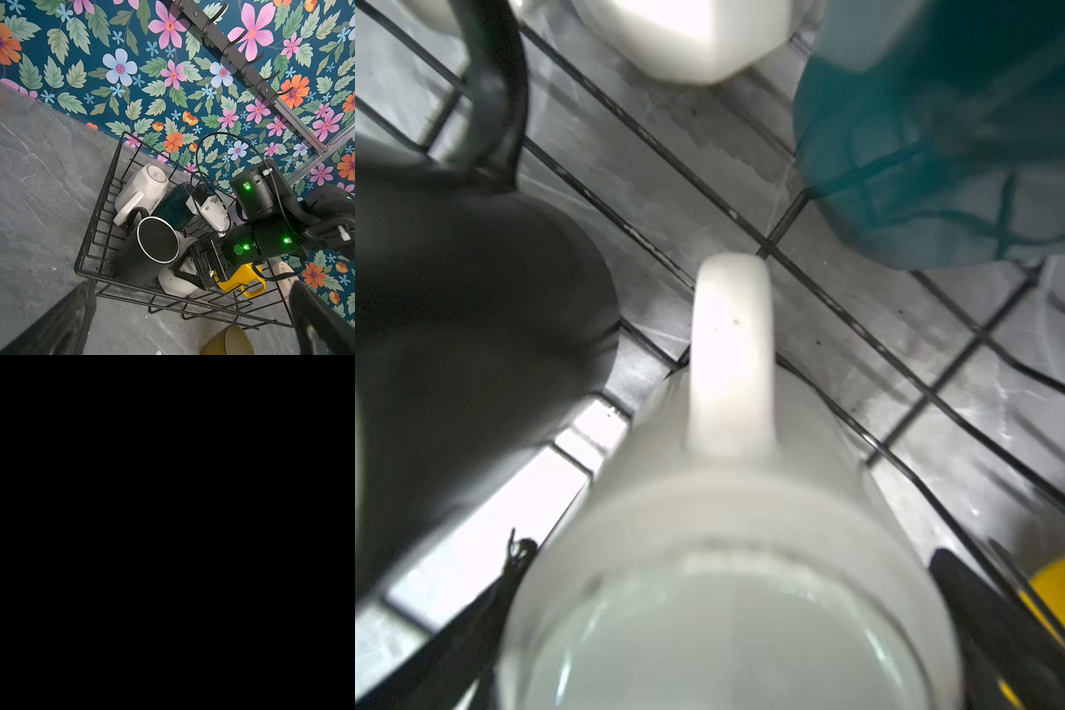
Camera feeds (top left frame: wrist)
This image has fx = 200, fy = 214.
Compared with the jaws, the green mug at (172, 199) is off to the left.
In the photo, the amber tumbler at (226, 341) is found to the right of the gripper.
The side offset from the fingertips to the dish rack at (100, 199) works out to 5.4 in to the left.
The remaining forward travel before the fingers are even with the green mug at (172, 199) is 12.3 in.
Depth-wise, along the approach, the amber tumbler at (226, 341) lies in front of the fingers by 4.8 in.
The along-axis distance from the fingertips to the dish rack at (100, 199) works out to 7.7 in.
